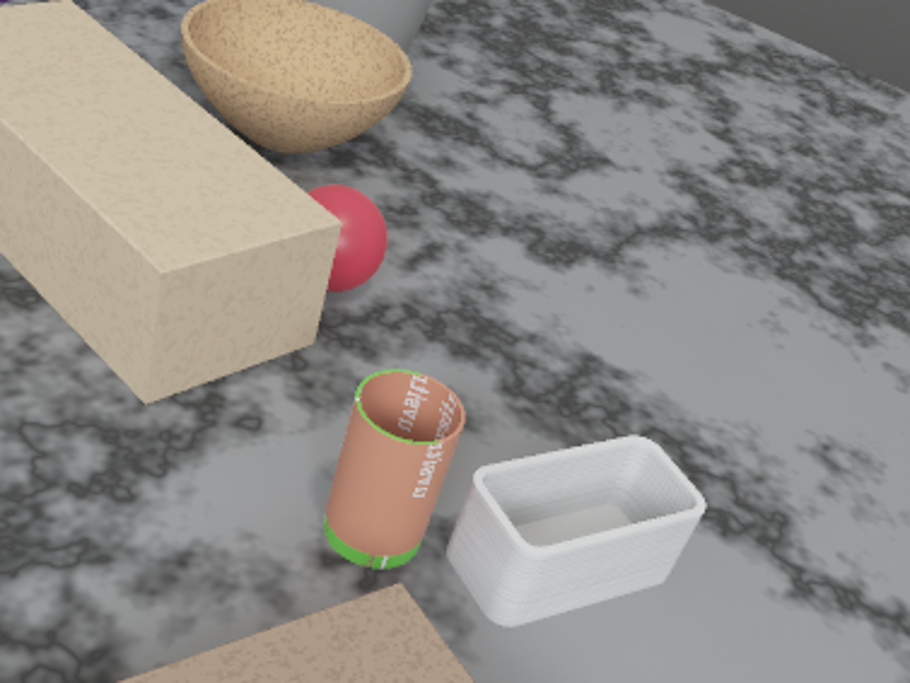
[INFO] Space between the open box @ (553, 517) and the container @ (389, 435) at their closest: 0.8 centimetres
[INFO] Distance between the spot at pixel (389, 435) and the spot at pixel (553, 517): 8.7 centimetres
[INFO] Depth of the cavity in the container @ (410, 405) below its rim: 4.8 centimetres
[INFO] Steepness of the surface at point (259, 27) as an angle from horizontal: 64 degrees
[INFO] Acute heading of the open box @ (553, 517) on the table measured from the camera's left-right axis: 30 degrees
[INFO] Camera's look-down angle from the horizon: 35 degrees
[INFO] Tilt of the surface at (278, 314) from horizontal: 90 degrees
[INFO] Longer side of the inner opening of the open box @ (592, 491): 6.5 centimetres
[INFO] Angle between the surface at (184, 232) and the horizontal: 0 degrees
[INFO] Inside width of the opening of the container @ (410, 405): 2.9 centimetres
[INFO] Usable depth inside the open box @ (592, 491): 2.9 centimetres
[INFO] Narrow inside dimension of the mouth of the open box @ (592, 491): 3.0 centimetres
